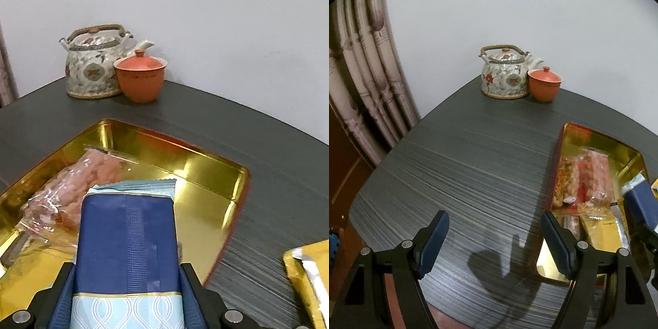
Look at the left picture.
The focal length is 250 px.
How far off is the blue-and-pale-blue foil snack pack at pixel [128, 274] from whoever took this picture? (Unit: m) About 0.097 m
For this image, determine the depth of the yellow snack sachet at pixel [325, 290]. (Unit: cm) About 15.9 cm
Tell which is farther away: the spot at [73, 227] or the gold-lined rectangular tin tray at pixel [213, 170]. The gold-lined rectangular tin tray at pixel [213, 170]
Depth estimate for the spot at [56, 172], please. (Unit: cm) About 23.2 cm
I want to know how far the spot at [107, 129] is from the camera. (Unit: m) About 0.279 m
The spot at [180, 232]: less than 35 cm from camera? Yep
